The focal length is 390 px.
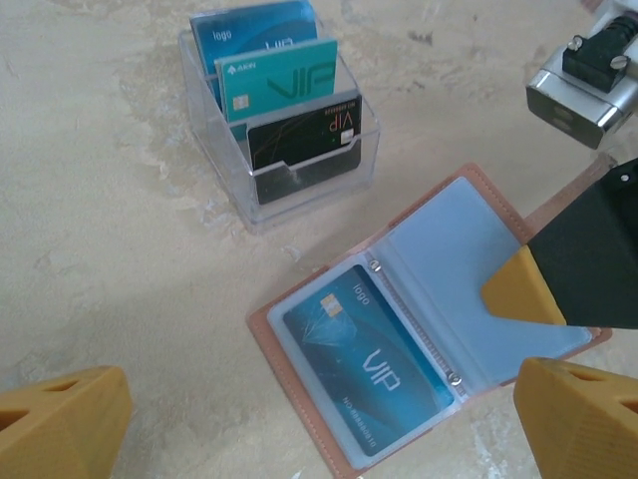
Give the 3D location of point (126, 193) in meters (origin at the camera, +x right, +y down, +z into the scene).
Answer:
(-0.121, -0.028, 0.248)

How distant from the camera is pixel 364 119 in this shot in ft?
1.023

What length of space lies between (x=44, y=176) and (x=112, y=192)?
0.041m

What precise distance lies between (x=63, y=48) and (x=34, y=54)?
19mm

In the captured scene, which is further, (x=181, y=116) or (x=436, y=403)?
(x=181, y=116)

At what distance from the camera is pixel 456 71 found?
1.300ft

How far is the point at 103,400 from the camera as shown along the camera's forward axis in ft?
0.278

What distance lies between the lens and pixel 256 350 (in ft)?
0.743

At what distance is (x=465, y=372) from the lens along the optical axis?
0.195 meters

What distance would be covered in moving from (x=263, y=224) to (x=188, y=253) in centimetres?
5.2

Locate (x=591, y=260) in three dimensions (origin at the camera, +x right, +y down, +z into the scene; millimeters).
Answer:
(108, 9, 150)

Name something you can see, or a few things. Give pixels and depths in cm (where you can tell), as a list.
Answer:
- card holder (449, 260): 20.0 cm
- tabletop (101, 249): 22.9 cm
- clear tiered stand (269, 210)

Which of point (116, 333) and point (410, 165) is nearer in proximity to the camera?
point (116, 333)

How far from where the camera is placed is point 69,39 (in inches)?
11.45

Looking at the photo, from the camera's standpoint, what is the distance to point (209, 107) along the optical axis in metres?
0.236

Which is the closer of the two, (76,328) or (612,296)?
(612,296)

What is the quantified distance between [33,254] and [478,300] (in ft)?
0.799

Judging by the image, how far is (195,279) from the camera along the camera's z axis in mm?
236
